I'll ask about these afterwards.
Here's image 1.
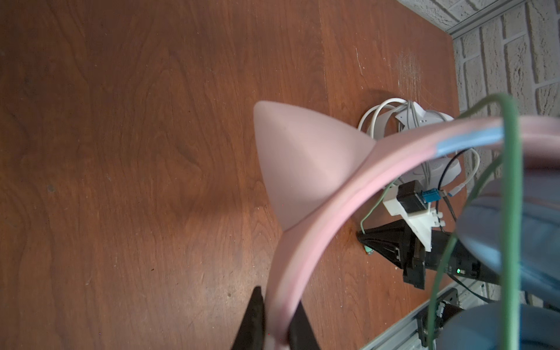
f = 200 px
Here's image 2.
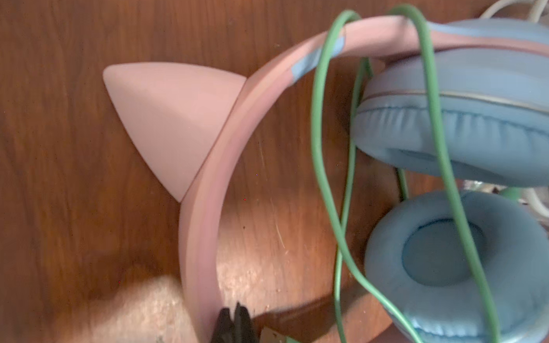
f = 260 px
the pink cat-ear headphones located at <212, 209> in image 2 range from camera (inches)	3.5
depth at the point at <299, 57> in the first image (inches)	13.1
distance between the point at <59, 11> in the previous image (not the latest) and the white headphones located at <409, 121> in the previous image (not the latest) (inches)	21.3
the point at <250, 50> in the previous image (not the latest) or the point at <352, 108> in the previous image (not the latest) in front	point at <250, 50> in the previous image (not the latest)
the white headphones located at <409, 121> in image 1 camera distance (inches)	16.3
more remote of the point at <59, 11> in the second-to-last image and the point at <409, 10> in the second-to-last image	point at <409, 10> in the second-to-last image
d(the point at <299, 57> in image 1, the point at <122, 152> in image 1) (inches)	11.5
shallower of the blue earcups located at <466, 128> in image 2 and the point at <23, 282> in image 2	point at <23, 282> in image 2
